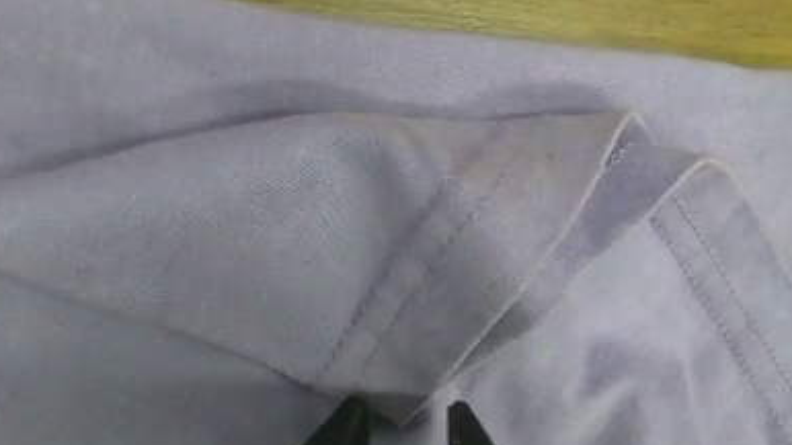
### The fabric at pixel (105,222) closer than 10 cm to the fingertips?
Yes

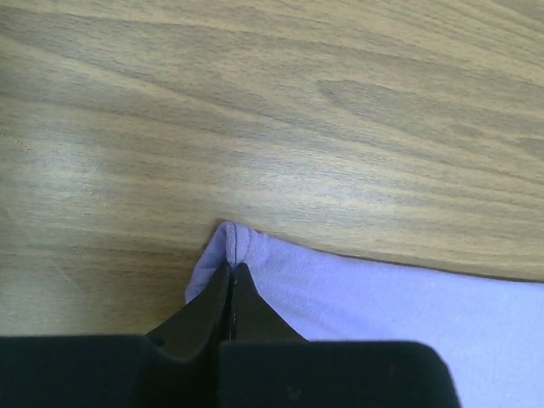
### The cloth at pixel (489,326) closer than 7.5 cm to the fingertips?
No

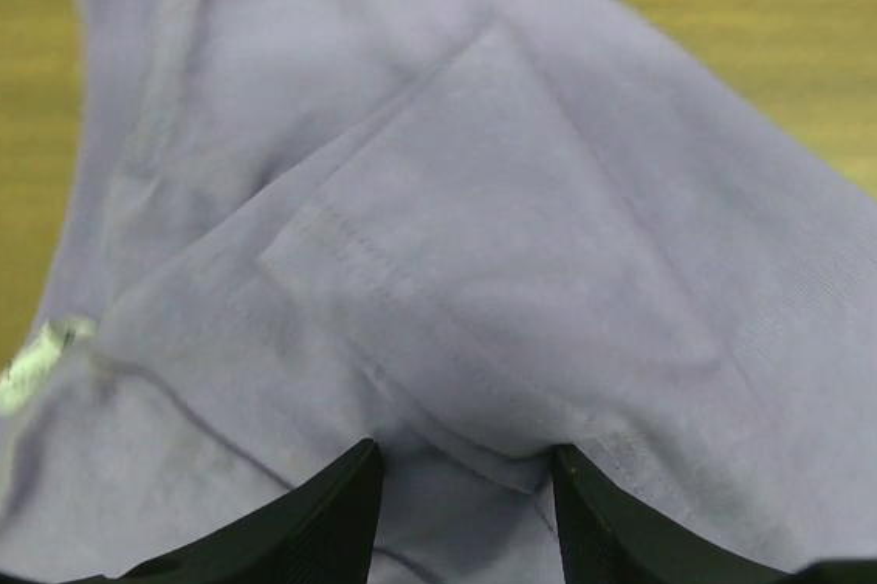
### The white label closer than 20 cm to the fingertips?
Yes

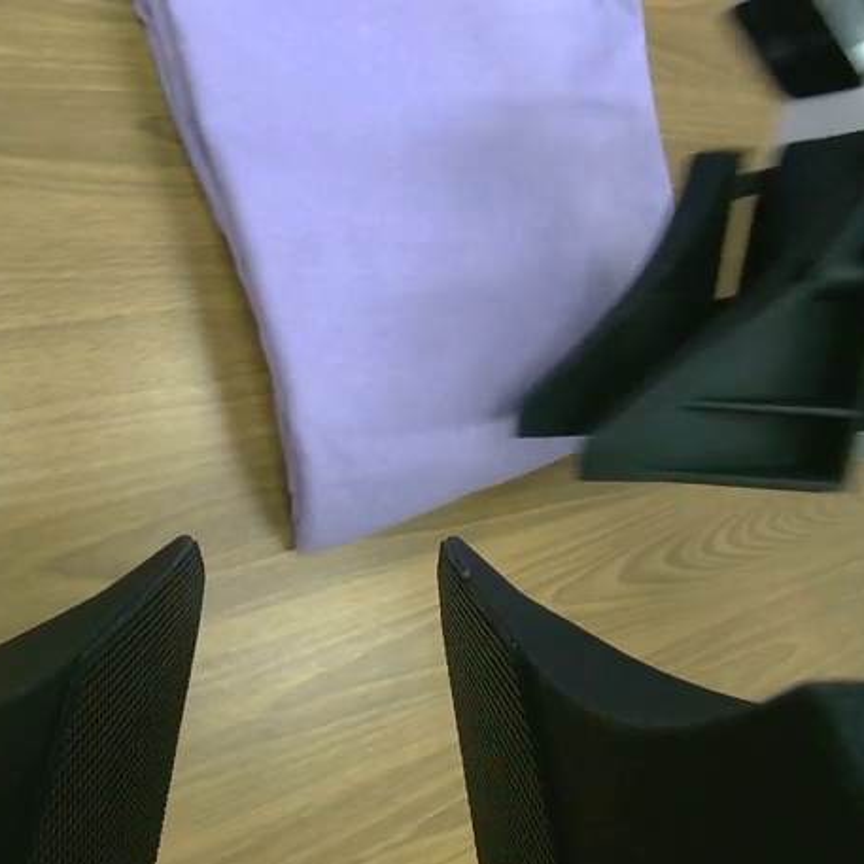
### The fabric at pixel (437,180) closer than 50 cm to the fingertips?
Yes

